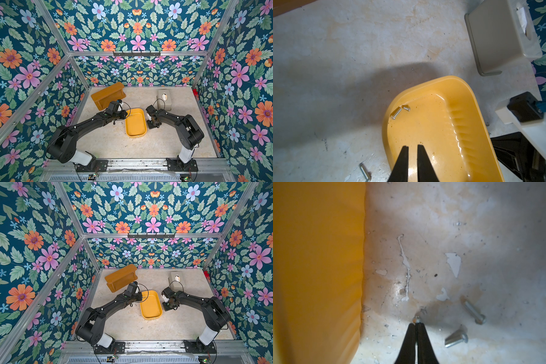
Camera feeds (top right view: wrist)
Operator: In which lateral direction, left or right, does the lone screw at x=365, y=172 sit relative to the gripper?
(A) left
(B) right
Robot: (A) left
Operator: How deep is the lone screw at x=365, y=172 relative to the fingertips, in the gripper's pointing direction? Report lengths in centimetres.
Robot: 2.1 centimetres.
